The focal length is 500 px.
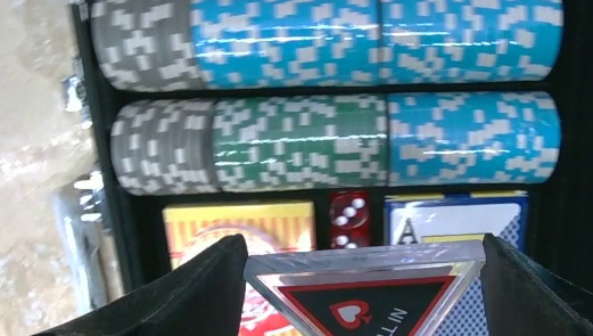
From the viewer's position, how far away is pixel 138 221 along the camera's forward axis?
218 millimetres

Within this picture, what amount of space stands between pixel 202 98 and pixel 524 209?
15.0cm

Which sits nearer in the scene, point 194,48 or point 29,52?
point 194,48

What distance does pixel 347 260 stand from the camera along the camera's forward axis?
146 mm

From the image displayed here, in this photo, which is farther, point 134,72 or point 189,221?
point 189,221

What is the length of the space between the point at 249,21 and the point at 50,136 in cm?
12.5

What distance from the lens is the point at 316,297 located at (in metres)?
0.147

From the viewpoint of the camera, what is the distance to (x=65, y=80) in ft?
0.798

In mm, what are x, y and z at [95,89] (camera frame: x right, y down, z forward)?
(-76, -30, 202)

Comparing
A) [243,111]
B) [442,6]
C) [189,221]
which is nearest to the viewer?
[442,6]

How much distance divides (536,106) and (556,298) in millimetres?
122

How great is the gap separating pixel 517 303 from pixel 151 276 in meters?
0.167

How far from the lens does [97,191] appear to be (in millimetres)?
220

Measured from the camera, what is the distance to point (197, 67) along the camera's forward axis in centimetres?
19.2

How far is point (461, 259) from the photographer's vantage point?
0.457 feet

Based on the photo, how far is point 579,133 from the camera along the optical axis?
18.8cm

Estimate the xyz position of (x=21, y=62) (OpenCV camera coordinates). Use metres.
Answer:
(-0.122, -0.047, 0.243)

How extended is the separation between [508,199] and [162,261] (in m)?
0.160

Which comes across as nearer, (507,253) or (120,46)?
(507,253)

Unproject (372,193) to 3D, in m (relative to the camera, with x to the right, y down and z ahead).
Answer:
(0.035, 0.011, 0.220)

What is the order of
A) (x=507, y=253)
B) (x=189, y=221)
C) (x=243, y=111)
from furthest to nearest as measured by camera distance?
(x=189, y=221)
(x=243, y=111)
(x=507, y=253)

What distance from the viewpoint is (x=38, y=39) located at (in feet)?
0.785

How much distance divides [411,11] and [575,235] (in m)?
0.119
